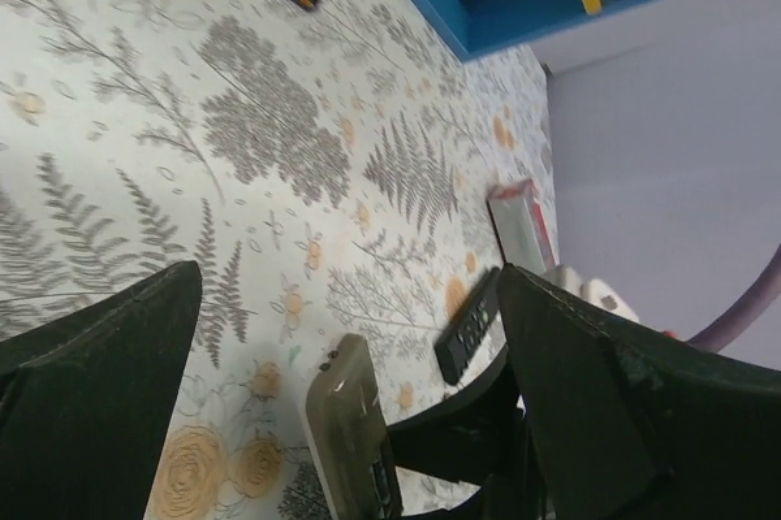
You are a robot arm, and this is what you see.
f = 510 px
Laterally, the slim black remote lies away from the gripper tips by 82 millimetres right.
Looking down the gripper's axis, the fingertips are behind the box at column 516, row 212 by 265 millimetres.
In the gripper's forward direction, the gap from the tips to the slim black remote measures 99 millimetres.
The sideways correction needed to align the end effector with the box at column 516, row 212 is 170 millimetres right.
